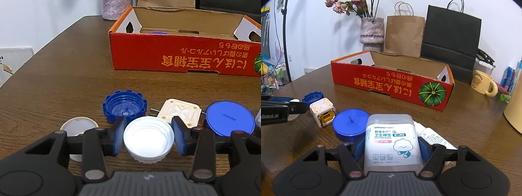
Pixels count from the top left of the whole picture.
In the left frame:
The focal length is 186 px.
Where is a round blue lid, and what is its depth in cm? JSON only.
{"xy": [230, 118], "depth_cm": 20.7}
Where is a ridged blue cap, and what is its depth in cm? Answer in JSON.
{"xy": [124, 107], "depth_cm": 23.6}
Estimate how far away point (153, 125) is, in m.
0.139
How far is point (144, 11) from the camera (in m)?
0.493
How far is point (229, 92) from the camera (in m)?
0.279
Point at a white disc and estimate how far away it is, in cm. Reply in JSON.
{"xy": [79, 126], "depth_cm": 19.0}
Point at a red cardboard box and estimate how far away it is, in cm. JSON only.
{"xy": [198, 55], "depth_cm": 30.5}
